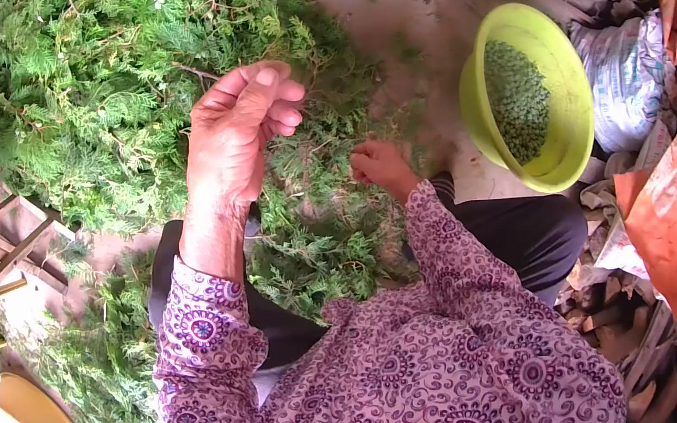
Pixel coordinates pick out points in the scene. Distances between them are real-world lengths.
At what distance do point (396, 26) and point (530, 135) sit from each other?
1.585 feet

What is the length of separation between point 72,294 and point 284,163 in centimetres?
69.2

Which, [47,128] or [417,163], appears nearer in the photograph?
[47,128]

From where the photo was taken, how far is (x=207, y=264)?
0.239 m

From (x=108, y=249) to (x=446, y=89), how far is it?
0.960m

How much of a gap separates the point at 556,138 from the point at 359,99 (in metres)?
0.612

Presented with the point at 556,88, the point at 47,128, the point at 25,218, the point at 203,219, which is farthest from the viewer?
the point at 556,88

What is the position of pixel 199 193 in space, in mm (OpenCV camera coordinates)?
(-98, -11, 213)

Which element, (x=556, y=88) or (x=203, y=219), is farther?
(x=556, y=88)

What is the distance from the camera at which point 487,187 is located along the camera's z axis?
81.8cm

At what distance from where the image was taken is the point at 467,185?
0.801m

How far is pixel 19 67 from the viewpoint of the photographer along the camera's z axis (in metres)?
0.404

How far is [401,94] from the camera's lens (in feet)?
2.469

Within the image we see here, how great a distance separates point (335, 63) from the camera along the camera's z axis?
0.672m

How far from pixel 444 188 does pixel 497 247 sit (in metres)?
0.317

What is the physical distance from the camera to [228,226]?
0.235m

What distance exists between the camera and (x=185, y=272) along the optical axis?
0.237m

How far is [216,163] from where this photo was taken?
20.3cm

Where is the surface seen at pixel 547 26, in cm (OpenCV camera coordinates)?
(59.9, -46.9, 63.8)

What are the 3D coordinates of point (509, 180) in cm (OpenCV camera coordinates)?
(49.5, -7.1, 83.0)

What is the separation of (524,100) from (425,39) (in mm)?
323

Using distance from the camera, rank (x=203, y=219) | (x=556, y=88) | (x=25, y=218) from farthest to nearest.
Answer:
(x=556, y=88) > (x=25, y=218) > (x=203, y=219)
